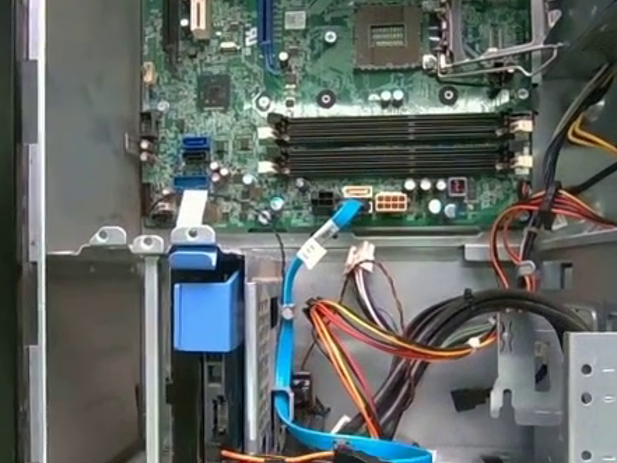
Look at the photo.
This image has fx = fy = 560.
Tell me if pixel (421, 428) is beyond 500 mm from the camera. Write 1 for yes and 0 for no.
0
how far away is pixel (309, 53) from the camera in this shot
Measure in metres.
Roughly 0.362 m.
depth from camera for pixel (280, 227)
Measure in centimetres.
35.6 cm.
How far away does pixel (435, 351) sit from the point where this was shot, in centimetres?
Roughly 28.4 cm.
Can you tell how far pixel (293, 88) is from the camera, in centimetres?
Roughly 36.1 cm.
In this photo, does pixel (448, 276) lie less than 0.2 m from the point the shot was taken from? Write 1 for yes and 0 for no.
0
